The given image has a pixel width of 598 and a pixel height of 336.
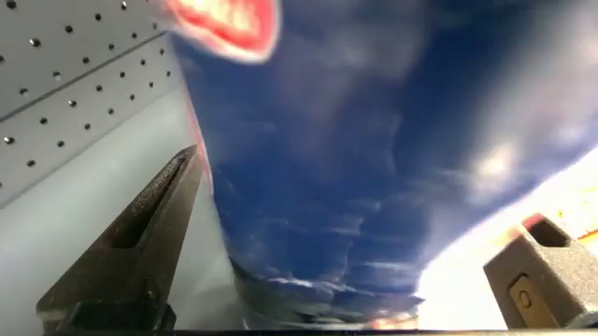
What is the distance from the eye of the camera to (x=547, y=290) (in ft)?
0.243

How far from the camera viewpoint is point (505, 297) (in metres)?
0.087

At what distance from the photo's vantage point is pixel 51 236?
0.225 metres

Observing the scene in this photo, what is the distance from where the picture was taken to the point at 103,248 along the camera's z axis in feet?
0.249

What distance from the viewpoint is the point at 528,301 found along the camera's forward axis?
0.260 ft

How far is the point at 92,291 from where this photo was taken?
0.066m

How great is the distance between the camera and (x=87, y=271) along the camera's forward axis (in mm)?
71

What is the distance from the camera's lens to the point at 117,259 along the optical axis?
7.4 centimetres

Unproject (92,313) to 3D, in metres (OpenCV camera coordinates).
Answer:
(-0.043, 0.030, 0.062)

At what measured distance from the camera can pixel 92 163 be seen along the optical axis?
0.266 m
